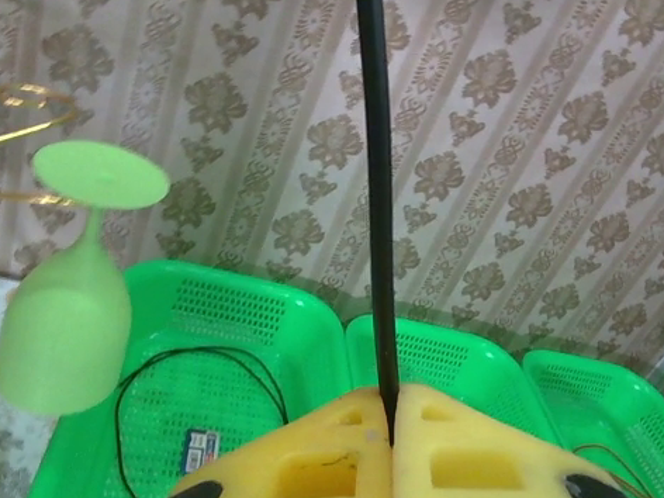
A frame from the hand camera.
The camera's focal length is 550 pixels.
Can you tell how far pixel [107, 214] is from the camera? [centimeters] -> 68.1 cm
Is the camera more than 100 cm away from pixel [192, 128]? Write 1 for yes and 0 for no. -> 0
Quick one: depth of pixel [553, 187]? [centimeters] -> 70.5 cm
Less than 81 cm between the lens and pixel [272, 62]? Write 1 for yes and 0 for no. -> 1
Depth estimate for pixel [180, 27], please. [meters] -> 0.562 m
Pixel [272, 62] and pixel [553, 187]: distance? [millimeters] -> 397 mm
